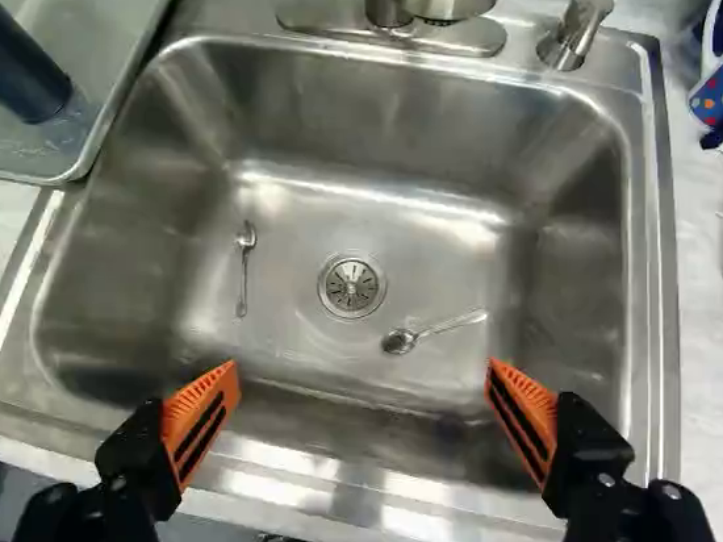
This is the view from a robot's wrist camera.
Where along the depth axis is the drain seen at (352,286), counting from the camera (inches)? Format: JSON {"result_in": 19.8}
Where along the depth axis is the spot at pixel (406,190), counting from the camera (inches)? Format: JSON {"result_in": 20.8}
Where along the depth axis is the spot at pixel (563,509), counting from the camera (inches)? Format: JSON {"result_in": 4.3}
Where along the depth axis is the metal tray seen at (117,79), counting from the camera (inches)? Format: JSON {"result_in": 12.9}
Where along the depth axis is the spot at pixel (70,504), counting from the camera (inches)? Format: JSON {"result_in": 3.7}
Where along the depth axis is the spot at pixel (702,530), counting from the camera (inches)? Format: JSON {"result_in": 3.2}
